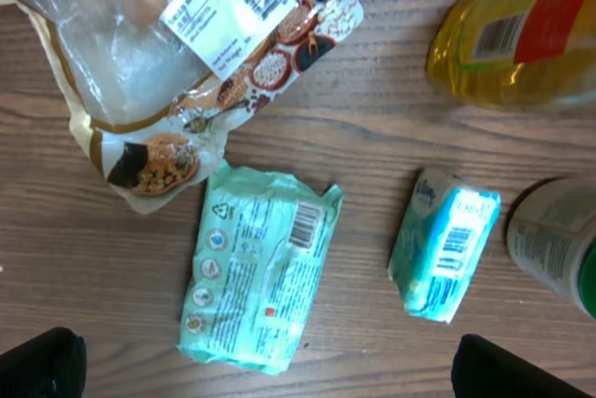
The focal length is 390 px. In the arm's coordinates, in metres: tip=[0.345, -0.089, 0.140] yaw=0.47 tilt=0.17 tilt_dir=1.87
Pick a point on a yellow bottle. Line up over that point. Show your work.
Yellow bottle: pixel (530, 54)
Where the gripper would land: (258, 211)
Offset right in the picture ≈ 0.096 m
Offset up in the picture ≈ 0.076 m
Picture right, in the arm's axes = (cos(yaw), sin(yaw)) = (cos(0.47), sin(0.47)) = (0.892, 0.453)
Picture up, in the arm's axes = (-sin(yaw), cos(yaw)) = (-0.453, 0.892)
Move = offset right · picture right + offset up · picture up = 0.096 · (0.892, 0.453) + 0.076 · (-0.453, 0.892) = (0.051, 0.111) m
New position = tip + move = (0.345, -0.089) + (0.051, 0.111) = (0.396, 0.022) m
Length of the move = √(0.051² + 0.111²) = 0.122 m
Already lined up (within 0.02 m)? 0.122 ≥ 0.02, so no
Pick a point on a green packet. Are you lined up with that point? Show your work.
Green packet: pixel (268, 221)
Where the gripper would land: (258, 211)
Offset right in the picture ≈ 0.006 m
Offset up in the picture ≈ -0.006 m
Picture right, in the arm's axes = (cos(yaw), sin(yaw)) = (cos(0.47), sin(0.47)) = (0.892, 0.453)
Picture up, in the arm's axes = (-sin(yaw), cos(yaw)) = (-0.453, 0.892)
Move = offset right · picture right + offset up · picture up = 0.006 · (0.892, 0.453) + (-0.006) · (-0.453, 0.892) = (0.008, -0.003) m
New position = tip + move = (0.345, -0.089) + (0.008, -0.003) = (0.353, -0.092) m
Length of the move = √(0.008² + (-0.003)²) = 0.009 m
Lined up (within 0.02 m)? 0.009 < 0.02, so yes
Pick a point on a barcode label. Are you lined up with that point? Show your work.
Barcode label: pixel (308, 219)
Where the gripper would land: (258, 211)
Offset right in the picture ≈ 0.029 m
Offset up in the picture ≈ -0.006 m
Picture right, in the arm's axes = (cos(yaw), sin(yaw)) = (cos(0.47), sin(0.47)) = (0.892, 0.453)
Picture up, in the arm's axes = (-sin(yaw), cos(yaw)) = (-0.453, 0.892)
Move = offset right · picture right + offset up · picture up = 0.029 · (0.892, 0.453) + (-0.006) · (-0.453, 0.892) = (0.029, 0.008) m
New position = tip + move = (0.345, -0.089) + (0.029, 0.008) = (0.374, -0.081) m
Length of the move = √(0.029² + 0.008²) = 0.030 m
Lined up (within 0.02 m)? 0.030 ≥ 0.02, so no
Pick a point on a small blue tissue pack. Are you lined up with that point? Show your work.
Small blue tissue pack: pixel (452, 208)
Where the gripper would land: (258, 211)
Offset right in the picture ≈ 0.095 m
Offset up in the picture ≈ 0.010 m
Picture right, in the arm's axes = (cos(yaw), sin(yaw)) = (cos(0.47), sin(0.47)) = (0.892, 0.453)
Picture up, in the arm's axes = (-sin(yaw), cos(yaw)) = (-0.453, 0.892)
Move = offset right · picture right + offset up · picture up = 0.095 · (0.892, 0.453) + 0.010 · (-0.453, 0.892) = (0.080, 0.052) m
New position = tip + move = (0.345, -0.089) + (0.080, 0.052) = (0.425, -0.037) m
Length of the move = √(0.080² + 0.052²) = 0.095 m
Lined up (within 0.02 m)? 0.095 ≥ 0.02, so no
